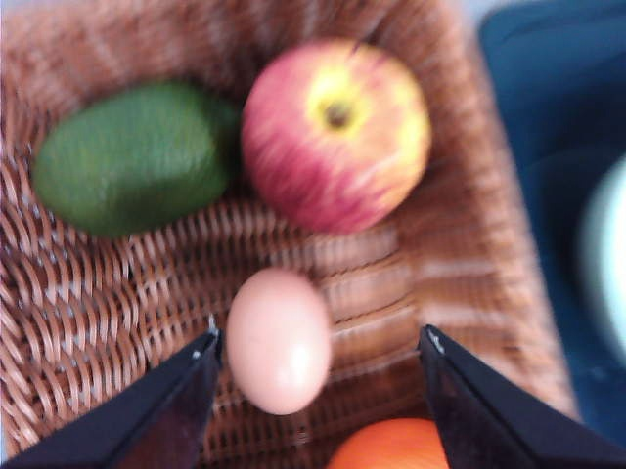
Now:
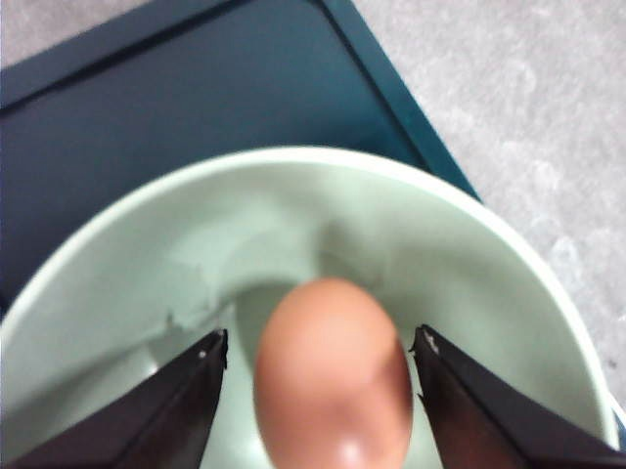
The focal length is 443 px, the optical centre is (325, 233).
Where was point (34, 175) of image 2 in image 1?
[557, 70]
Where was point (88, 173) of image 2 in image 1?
[588, 79]
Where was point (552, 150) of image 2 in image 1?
out of view
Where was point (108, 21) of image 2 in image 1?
out of view
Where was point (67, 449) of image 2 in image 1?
on the gripper
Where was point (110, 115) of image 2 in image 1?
[609, 47]
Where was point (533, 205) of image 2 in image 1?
out of view
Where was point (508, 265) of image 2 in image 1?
out of view
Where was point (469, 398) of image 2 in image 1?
on the gripper
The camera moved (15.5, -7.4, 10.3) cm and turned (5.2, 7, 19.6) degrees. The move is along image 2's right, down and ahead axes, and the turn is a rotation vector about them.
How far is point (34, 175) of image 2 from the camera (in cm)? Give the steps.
Match in image 1: (557, 70)
Lens distortion: small
Without the rotation = (557, 70) rotated by (-5.2, -7, -19.6) degrees = (431, 66)
Disparity in x = 431 - 34 = 397 px
Pixels from centre = 431 - 325 = 106 px
Depth = (focal length * move right - pixels from centre * move ahead) / disparity = (443 * 15.5 - 106 * 10.3) / 397 = (6866.5 - 1091.8) / 397 = 5774.7 / 397 = 14.5 cm
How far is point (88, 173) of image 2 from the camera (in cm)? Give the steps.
Match in image 1: (588, 79)
Lens distortion: small
Without the rotation = (588, 79) rotated by (-5.2, -7, -19.6) degrees = (460, 66)
Disparity in x = 460 - 88 = 372 px
Pixels from centre = 460 - 325 = 135 px
Depth = (focal length * move right - pixels from centre * move ahead) / disparity = (443 * 15.5 - 135 * 10.3) / 372 = (6866.5 - 1390.5) / 372 = 5476 / 372 = 14.7 cm
